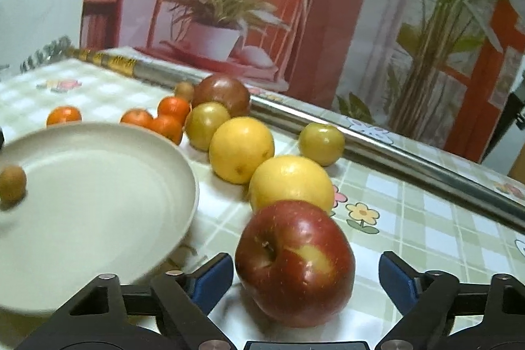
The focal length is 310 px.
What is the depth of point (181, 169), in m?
0.217
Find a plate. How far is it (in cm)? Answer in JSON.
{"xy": [112, 198], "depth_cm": 19.4}
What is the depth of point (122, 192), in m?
0.201
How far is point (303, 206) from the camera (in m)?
0.139
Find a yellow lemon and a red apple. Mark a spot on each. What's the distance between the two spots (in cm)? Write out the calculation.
Yellow lemon: at (241, 144), depth ≈ 23.4 cm
Red apple: at (294, 258), depth ≈ 12.2 cm
Gap in the image plane ≈ 7.6 cm
Depth gap = 23.4 - 12.2 = 11.2 cm
Total distance = sqrt(gap in the image plane^2 + depth gap^2) = sqrt(7.6^2 + 11.2^2) = 13.5 cm
